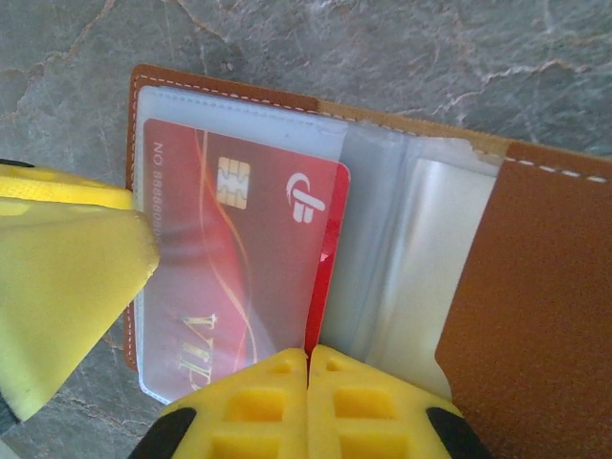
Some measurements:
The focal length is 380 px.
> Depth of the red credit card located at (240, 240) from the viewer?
Around 8.7 cm
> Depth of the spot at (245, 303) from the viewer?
Around 9.0 cm
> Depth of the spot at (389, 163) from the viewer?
Around 7.3 cm
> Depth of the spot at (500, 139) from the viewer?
Around 6.4 cm
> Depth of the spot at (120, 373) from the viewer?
Around 15.2 cm
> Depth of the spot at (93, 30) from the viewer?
Around 11.9 cm
